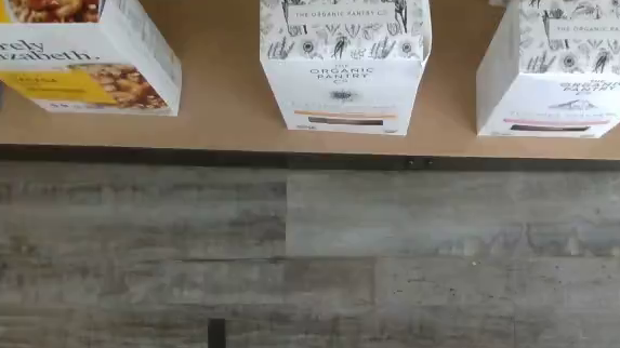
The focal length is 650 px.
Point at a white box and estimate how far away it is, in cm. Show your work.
Pixel: (344, 44)
Edges: (260, 53), (426, 58)
Apparent size = sqrt((426 - 260)**2 + (58 - 53)**2) = 166 px
Physical size ~ 12.1 cm
Depth = focal length * physical size / apparent size = 650 * 12.1 / 166 = 47.4 cm
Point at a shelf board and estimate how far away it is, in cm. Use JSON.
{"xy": [229, 112], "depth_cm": 65.4}
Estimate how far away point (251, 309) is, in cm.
70.1
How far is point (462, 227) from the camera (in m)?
0.71
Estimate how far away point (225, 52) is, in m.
0.66
